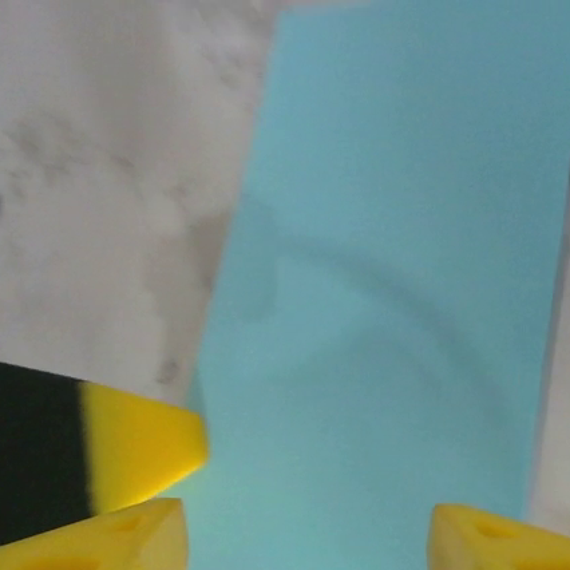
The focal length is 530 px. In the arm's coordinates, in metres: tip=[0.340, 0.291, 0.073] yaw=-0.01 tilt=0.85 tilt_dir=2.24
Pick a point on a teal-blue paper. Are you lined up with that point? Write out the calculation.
Teal-blue paper: at (369, 371)
Where the gripper would land, going straight down: (432, 496)
Gap right in the image ≈ -0.016 m
Gap up in the image ≈ 0.033 m
Image right, in the arm's axes = (cos(yaw), sin(yaw)) = (cos(-0.01), sin(-0.01)) = (1.000, -0.010)
Image up, in the arm's axes = (-sin(yaw), cos(yaw)) = (0.010, 1.000)
Move = gap right · image right + gap up · image up = -0.016 · (1.000, -0.010) + 0.033 · (0.010, 1.000) = (-0.016, 0.033) m
New position = tip + move = (0.340, 0.291) + (-0.016, 0.033) = (0.324, 0.324) m
Length of the move = √((-0.016)² + 0.033²) = 0.037 m
Lined up (within 0.02 m)? 0.037 ≥ 0.02, so no
